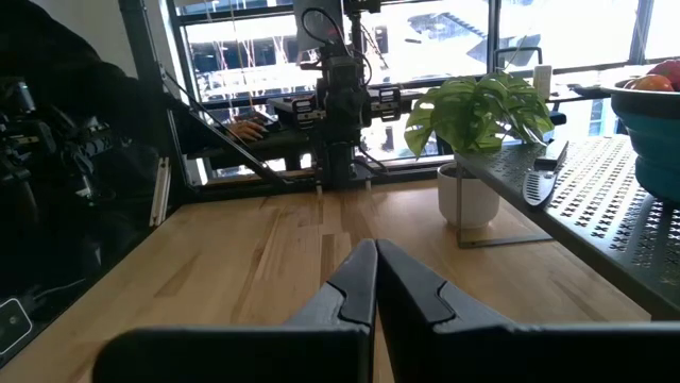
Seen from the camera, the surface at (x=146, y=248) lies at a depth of 59.1 cm.
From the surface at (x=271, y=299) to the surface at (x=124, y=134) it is 56.8 cm.
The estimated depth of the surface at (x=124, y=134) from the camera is 74.2 cm.
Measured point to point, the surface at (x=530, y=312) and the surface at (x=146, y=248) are 58.8 cm apart.
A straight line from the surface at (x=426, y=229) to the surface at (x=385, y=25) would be 348.5 cm long.
